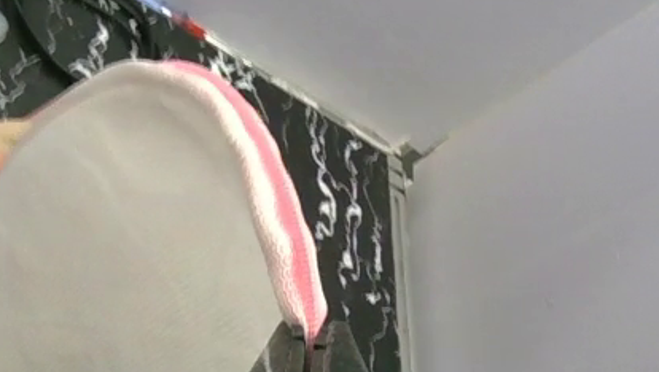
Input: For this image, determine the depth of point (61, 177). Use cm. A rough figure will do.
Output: 20 cm.
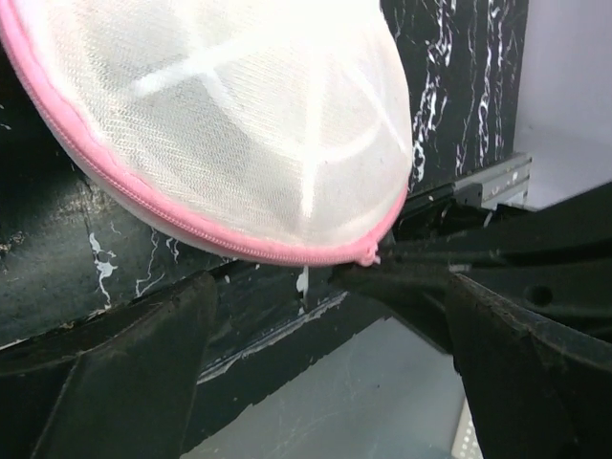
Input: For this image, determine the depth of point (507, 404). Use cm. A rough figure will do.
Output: 9 cm.
